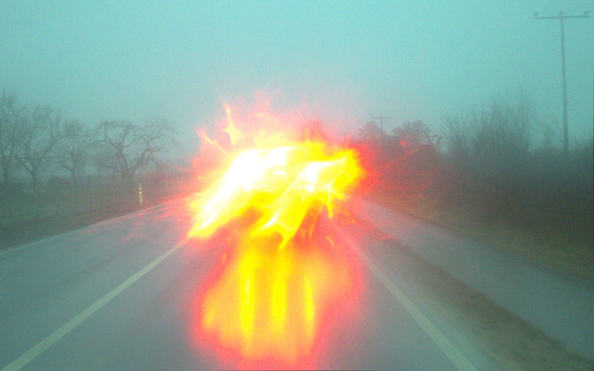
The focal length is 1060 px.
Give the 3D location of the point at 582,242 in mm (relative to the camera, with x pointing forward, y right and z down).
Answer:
(21431, 5813, 1216)

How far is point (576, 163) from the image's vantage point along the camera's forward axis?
85.3ft

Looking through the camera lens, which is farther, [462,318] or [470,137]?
[470,137]

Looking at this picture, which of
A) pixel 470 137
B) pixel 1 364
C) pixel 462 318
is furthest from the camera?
pixel 470 137

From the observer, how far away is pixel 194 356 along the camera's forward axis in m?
8.72

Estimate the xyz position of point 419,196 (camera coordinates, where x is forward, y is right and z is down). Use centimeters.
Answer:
(4883, 571, 68)

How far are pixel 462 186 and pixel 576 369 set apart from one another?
31871mm

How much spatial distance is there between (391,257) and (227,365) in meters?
11.7

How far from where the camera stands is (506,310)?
1307 centimetres

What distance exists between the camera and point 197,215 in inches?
854

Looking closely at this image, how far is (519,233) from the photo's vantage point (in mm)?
26006

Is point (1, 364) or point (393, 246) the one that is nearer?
point (1, 364)

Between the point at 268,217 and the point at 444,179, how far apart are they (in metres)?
29.7

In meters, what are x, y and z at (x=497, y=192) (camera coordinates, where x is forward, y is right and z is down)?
(32.61, 6.23, 0.32)

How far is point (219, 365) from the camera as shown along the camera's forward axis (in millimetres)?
8123

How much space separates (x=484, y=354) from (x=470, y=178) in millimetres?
29294

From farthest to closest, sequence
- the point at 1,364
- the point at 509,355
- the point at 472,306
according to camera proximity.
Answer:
1. the point at 472,306
2. the point at 509,355
3. the point at 1,364

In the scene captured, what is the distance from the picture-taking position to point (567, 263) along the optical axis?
62.2 feet

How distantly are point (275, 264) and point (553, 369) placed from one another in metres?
13.4

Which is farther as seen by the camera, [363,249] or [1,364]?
[363,249]

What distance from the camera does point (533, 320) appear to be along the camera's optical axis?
11.8 metres

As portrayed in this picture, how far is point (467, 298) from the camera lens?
45.3ft

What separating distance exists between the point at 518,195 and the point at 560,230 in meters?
6.05
